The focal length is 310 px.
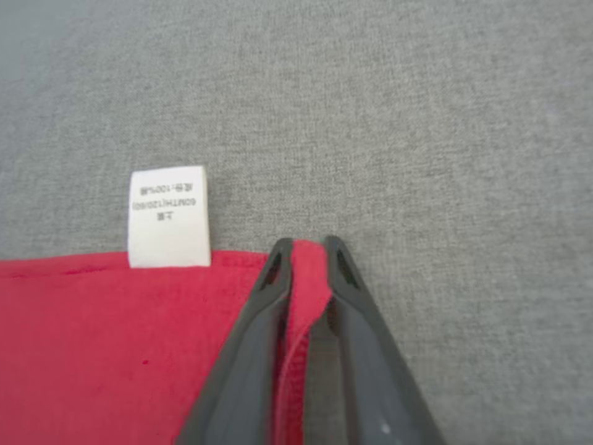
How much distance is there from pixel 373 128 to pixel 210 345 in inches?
3.51

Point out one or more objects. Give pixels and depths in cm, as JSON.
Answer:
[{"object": "label", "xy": [169, 216], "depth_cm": 9.9}]

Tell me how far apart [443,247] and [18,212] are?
0.17 meters

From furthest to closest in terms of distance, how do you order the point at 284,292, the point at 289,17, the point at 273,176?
the point at 289,17 → the point at 273,176 → the point at 284,292

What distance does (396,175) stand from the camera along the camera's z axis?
0.330 feet

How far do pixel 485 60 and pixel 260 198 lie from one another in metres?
0.10

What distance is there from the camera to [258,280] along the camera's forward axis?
8.2 cm

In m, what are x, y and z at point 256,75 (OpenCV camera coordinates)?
(-0.016, -0.061, 0.125)

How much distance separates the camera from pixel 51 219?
0.12 m

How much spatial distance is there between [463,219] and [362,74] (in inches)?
2.58

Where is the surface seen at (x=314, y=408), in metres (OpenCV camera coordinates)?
(0.005, 0.051, 0.082)

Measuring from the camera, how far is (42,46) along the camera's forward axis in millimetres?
166

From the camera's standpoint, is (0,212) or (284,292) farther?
(0,212)

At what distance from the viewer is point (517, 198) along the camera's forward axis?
0.300 ft

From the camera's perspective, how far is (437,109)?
105 mm

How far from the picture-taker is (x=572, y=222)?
87 millimetres

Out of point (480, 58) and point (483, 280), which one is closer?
point (483, 280)

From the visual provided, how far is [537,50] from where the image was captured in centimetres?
10.6
